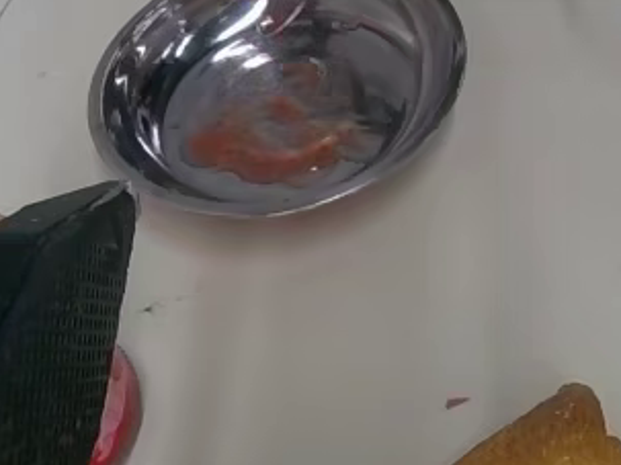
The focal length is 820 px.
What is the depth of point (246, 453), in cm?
23.0
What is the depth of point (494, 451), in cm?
19.6
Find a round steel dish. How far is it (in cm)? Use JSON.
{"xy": [222, 117], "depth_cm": 31.6}
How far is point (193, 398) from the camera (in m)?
0.243
